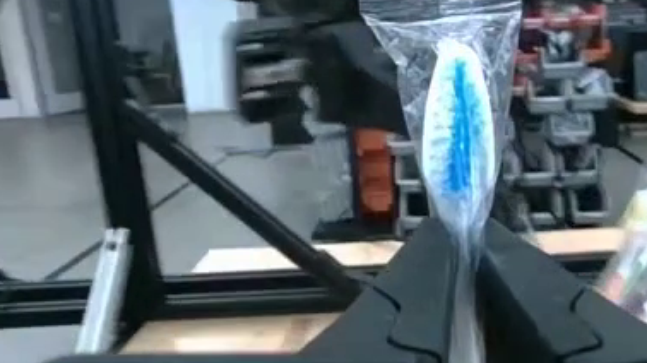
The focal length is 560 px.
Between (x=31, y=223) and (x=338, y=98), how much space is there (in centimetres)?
368.6

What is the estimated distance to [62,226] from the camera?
11.360 feet

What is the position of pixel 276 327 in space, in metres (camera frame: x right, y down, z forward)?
(-0.045, 0.148, 0.585)

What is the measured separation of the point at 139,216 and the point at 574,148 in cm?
189.3

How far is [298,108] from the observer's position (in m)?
0.32

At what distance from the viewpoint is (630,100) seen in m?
1.93

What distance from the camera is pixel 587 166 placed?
2101 mm

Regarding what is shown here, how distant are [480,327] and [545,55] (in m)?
2.10

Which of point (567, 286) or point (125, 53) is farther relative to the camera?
point (125, 53)

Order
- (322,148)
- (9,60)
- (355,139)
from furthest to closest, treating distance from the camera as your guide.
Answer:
(9,60) > (322,148) > (355,139)

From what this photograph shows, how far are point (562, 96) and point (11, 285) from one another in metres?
1.81

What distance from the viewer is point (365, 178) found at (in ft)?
8.93

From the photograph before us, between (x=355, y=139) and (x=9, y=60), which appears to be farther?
(x=9, y=60)

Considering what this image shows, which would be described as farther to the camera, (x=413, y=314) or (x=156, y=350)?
(x=156, y=350)

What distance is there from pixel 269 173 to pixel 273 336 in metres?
3.87

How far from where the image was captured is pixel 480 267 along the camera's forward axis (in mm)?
86

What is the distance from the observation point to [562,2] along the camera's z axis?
1930 millimetres

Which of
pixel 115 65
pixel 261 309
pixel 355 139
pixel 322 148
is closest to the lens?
pixel 115 65

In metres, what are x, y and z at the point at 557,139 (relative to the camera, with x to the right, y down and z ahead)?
(0.910, -0.162, 2.043)

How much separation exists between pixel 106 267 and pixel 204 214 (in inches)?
123.63

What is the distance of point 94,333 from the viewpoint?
0.56 metres

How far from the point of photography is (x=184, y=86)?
5.29 m

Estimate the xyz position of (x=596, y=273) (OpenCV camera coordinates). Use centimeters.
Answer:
(29.5, 10.0, 56.9)
